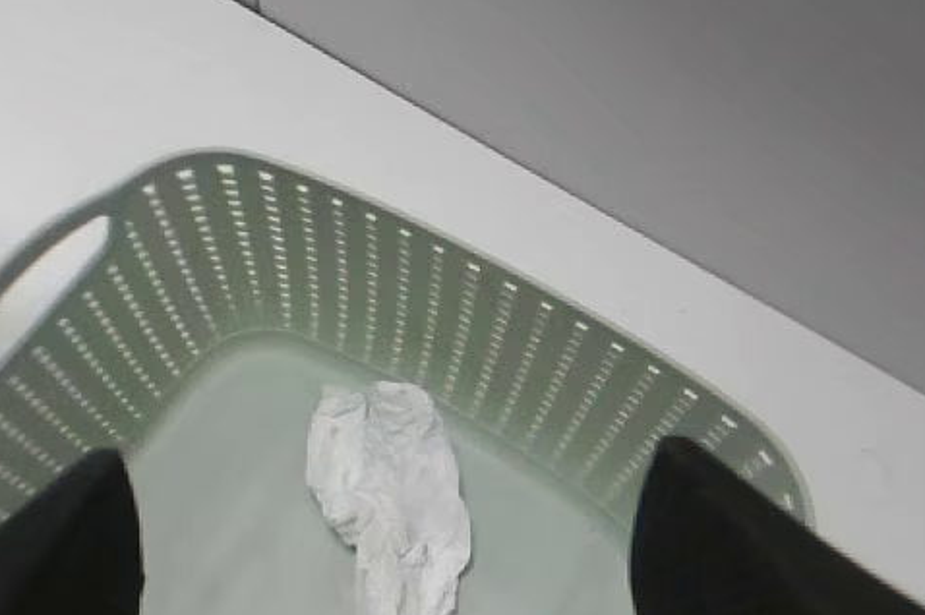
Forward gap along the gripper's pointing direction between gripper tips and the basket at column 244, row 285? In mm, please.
207

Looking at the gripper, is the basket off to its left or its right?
left

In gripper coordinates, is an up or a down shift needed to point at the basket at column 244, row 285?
down

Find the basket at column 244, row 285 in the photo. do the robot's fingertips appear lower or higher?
lower

